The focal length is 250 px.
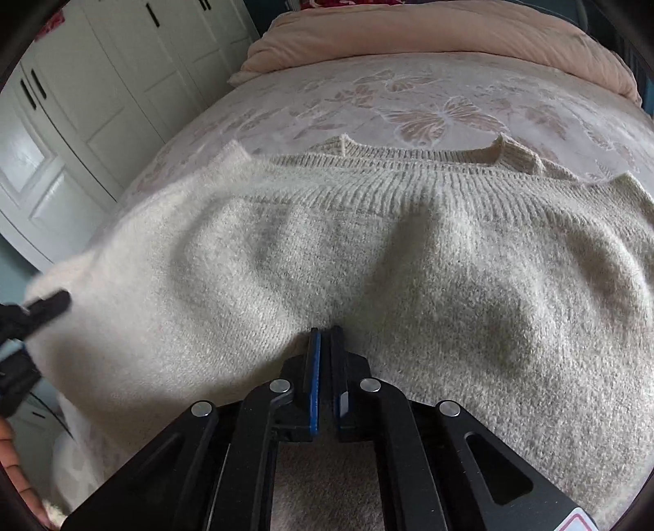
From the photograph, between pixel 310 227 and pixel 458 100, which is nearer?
pixel 310 227

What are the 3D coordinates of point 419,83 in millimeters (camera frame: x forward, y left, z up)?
(292, -143, 300)

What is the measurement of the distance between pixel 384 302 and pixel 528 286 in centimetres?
6.4

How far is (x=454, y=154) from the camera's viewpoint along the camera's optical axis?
0.524 feet

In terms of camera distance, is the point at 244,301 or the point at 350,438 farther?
the point at 244,301

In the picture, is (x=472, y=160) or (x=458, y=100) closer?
(x=472, y=160)

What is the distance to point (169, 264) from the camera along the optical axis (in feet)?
0.47

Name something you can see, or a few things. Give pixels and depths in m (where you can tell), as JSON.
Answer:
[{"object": "cream knitted sweater", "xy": [368, 253], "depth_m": 0.115}, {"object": "butterfly-print bedspread", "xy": [429, 110], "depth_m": 0.231}, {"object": "peach duvet", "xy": [449, 36]}]

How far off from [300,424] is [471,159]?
0.638ft

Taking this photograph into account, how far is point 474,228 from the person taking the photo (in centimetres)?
10.4

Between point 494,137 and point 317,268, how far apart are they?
22.1 centimetres

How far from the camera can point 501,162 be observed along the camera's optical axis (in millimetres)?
140

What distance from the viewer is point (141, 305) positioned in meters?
0.13

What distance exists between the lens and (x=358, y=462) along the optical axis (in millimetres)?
74

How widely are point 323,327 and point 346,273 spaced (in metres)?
0.03

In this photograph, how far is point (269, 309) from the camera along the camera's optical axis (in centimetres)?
11.3

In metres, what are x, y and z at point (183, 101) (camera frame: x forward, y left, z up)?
(0.954, 0.776, 0.935)

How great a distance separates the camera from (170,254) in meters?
0.15
